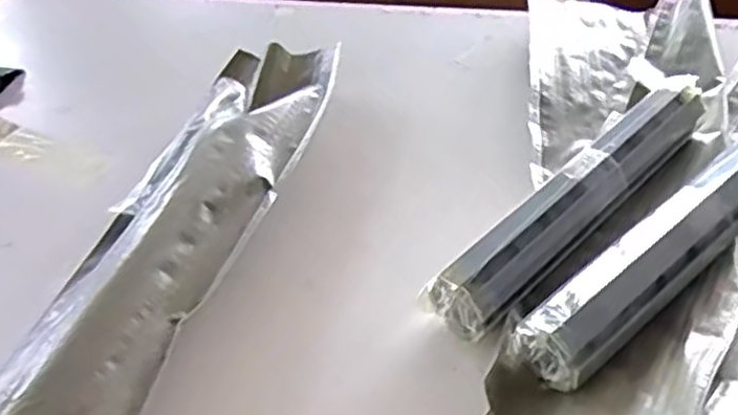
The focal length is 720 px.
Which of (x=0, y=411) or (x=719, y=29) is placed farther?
(x=719, y=29)

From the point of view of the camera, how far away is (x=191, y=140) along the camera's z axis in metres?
0.88

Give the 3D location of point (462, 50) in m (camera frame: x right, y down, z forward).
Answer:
(0.148, -0.246, 1.109)

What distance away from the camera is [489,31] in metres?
1.16

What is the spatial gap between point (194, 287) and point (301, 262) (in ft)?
0.38

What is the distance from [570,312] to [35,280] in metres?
0.62

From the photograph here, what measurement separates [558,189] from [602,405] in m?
0.23

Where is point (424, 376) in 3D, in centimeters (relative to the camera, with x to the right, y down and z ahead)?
(5.5, 16.5, 71.2)

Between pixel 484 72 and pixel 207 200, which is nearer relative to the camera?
pixel 207 200

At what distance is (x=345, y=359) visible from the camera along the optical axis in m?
0.71

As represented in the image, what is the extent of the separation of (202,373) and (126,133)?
717 millimetres

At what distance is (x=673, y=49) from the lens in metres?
1.04

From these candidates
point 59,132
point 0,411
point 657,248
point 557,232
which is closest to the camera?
point 0,411

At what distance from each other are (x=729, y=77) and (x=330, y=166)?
0.58 meters

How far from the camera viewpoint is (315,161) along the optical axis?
892mm

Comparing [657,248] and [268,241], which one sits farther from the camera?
[268,241]

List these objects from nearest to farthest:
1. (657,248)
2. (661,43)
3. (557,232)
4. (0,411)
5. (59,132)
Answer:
(0,411) → (657,248) → (557,232) → (661,43) → (59,132)

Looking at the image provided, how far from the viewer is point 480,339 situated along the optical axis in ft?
2.34

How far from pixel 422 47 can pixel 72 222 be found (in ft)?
1.82

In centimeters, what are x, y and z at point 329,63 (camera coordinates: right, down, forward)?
(-5.5, -20.4, 100.9)

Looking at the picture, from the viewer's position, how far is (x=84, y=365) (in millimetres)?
644

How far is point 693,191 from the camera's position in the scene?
2.494 feet

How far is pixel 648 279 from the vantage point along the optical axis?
0.67 meters
